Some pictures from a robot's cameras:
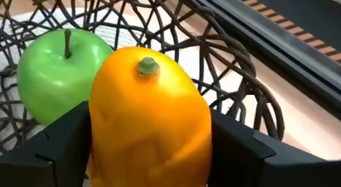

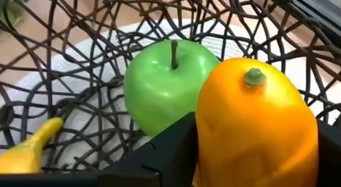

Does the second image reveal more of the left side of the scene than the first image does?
Yes

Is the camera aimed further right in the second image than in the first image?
No

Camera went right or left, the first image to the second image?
Left

